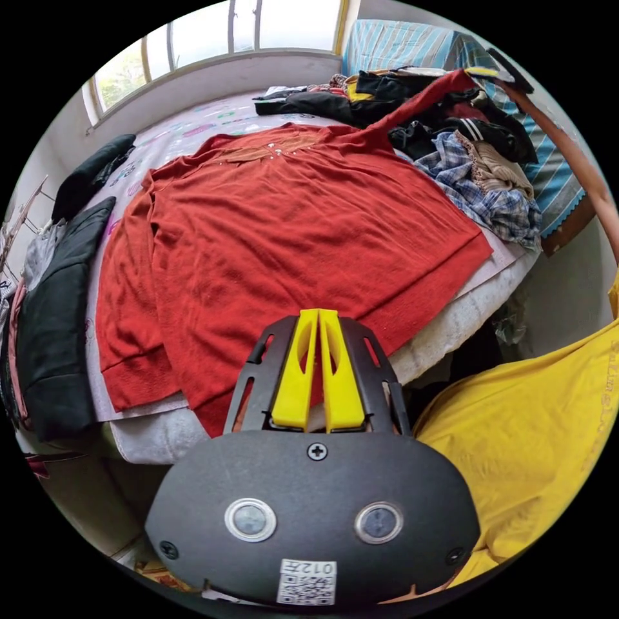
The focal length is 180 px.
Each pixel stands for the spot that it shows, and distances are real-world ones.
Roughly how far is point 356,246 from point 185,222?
1.064 ft

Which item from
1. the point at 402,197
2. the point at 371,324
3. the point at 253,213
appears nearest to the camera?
the point at 371,324

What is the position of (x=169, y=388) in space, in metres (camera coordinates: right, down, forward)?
(-0.193, 0.101, 0.190)

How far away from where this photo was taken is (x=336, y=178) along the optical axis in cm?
35.3

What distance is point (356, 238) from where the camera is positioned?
0.277m

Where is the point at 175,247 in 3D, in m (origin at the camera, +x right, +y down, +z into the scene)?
(-0.242, -0.119, 0.258)

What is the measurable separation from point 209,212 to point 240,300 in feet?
0.706

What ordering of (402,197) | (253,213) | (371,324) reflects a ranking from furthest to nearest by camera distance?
(402,197), (253,213), (371,324)

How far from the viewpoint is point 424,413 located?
42.1cm

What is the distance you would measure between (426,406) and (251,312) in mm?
560

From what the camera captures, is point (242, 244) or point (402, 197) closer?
point (242, 244)

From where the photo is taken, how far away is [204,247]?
25.7 centimetres

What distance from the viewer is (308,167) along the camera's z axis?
0.352 metres

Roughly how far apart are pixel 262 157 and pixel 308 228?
316mm

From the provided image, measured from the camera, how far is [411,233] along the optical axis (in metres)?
0.300

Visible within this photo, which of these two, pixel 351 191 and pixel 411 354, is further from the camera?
pixel 351 191

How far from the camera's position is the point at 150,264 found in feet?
0.780

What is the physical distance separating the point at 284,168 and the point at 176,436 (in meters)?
0.558

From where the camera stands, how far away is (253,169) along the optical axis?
35.0 cm

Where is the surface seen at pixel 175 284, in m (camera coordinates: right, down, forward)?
(-0.211, -0.047, 0.235)

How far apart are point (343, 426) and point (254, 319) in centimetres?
18.3

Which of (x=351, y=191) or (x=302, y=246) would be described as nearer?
(x=302, y=246)

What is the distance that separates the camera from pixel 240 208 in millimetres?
288
